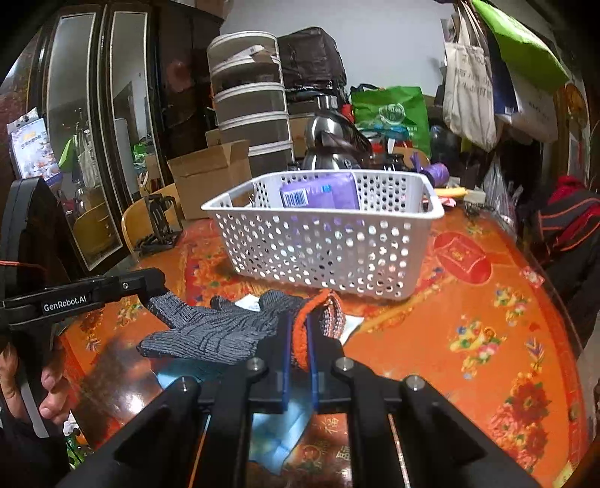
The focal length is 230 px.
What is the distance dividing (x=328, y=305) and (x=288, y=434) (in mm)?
104

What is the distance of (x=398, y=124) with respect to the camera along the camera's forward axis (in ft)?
2.896

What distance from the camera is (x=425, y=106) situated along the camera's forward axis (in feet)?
2.744

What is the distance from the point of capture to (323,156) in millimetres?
481

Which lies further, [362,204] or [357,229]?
[362,204]

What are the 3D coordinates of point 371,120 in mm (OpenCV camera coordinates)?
(359, -667, 940)

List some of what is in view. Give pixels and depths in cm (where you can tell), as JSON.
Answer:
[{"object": "orange cuff", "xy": [300, 329]}, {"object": "orange floral table", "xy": [487, 318], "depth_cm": 21.0}, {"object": "purple packet", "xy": [318, 195], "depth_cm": 34.1}, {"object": "light blue packet", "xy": [277, 432], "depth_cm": 13.5}]

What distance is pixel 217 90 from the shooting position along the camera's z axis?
23.32 inches

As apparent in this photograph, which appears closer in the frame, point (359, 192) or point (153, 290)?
point (153, 290)

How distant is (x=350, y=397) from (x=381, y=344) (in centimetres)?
17.8

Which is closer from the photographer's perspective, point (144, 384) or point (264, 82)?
point (144, 384)

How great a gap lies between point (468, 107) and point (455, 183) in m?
0.299

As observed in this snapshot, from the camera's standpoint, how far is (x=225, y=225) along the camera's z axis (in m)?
0.293

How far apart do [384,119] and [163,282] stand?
44.21 inches

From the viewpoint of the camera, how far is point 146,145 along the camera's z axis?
1393 millimetres

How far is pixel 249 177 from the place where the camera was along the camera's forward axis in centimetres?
63.6

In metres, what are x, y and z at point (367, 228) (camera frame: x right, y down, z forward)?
(0.067, -0.028, 0.214)

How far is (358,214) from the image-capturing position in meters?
0.207
